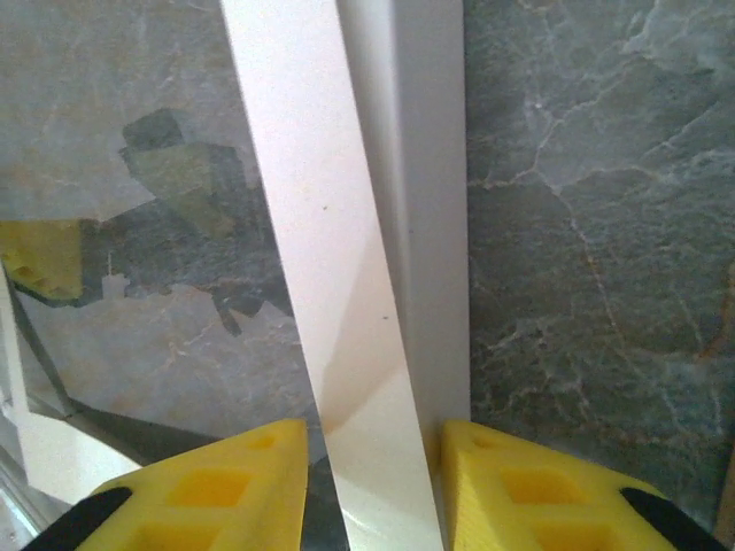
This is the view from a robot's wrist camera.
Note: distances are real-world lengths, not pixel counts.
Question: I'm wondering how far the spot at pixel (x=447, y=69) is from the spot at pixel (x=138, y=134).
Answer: roughly 12.7 centimeters

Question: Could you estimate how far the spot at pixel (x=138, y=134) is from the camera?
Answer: roughly 16.0 centimeters

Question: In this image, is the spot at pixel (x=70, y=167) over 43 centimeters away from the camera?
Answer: nope

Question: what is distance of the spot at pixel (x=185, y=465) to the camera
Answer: roughly 7.1 centimeters

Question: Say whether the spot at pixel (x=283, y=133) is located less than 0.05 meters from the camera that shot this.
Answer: nope

